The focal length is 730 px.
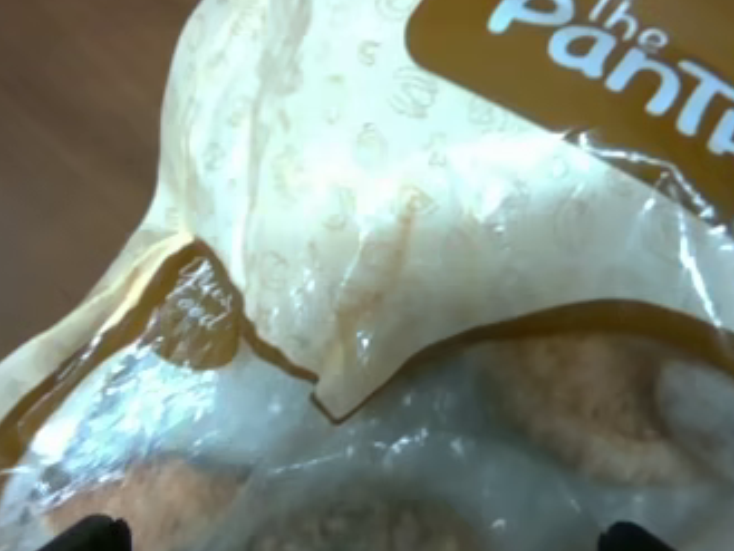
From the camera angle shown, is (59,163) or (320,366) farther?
(59,163)

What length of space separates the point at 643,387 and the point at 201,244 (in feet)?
0.255

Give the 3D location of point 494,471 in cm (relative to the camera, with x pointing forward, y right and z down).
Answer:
(11.3, 2.0, 3.1)

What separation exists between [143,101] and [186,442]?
0.070m

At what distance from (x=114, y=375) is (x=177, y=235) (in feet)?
0.091

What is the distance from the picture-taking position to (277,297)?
0.120 meters

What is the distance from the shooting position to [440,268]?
11.3 cm

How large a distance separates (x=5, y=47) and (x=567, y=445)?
0.471 ft

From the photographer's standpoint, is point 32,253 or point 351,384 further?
point 32,253

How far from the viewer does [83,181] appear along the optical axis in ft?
0.484

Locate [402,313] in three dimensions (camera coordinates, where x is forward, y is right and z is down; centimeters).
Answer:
(11.4, 0.6, 0.6)

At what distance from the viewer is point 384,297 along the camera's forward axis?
0.376 feet

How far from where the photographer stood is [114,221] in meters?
0.143

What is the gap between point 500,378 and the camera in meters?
0.115

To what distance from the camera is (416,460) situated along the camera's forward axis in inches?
4.55

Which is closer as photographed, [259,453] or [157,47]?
[259,453]

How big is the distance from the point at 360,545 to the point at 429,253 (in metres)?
0.047

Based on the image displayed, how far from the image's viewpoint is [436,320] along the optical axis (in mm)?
114

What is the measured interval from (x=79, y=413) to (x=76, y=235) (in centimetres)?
3.9

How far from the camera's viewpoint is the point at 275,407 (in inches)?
4.73

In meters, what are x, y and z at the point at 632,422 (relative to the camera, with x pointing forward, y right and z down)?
(0.109, 0.040, 0.022)
